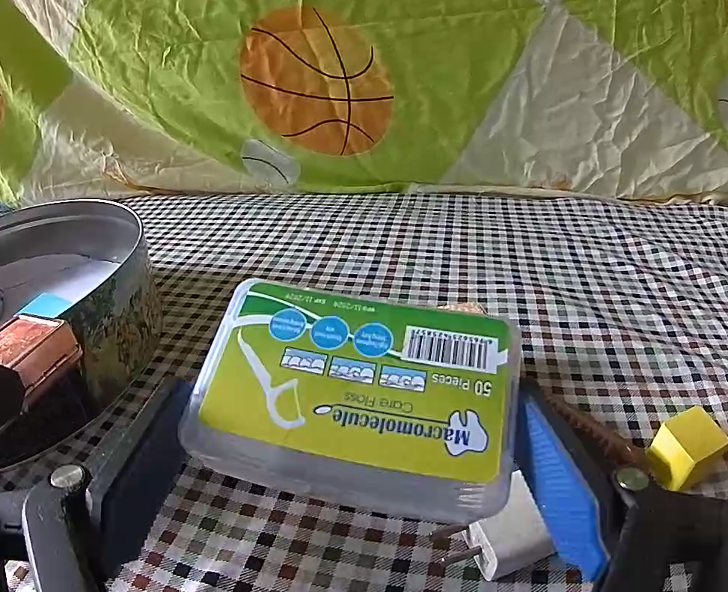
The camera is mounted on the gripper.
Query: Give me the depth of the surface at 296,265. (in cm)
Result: 36.8 centimetres
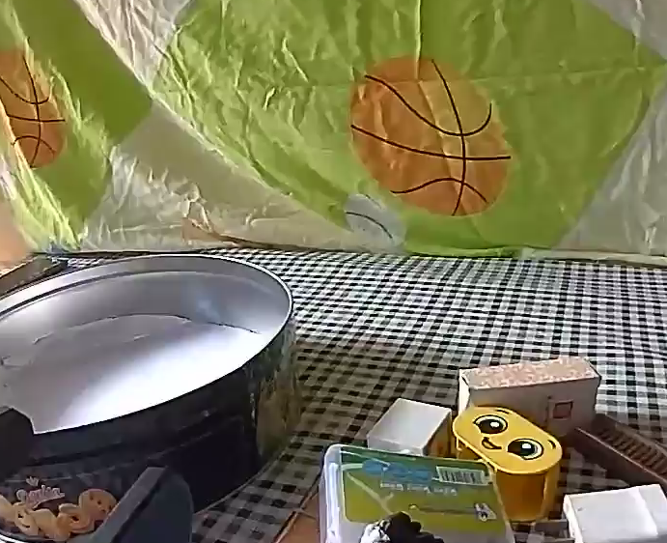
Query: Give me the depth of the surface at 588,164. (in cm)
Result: 51.6 centimetres
